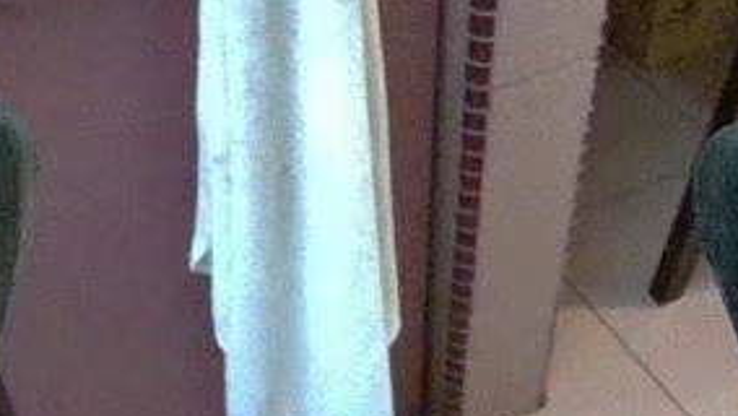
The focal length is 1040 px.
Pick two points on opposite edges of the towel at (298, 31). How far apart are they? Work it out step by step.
True span ≈ 8.3 cm
Endpoints: (201, 35), (377, 29)
Span in the image = sqrt((377 - 201)^2 + (35 - 29)^2) = 176 px
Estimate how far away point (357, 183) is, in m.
0.518
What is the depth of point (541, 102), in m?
0.715
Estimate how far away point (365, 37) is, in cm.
47.8
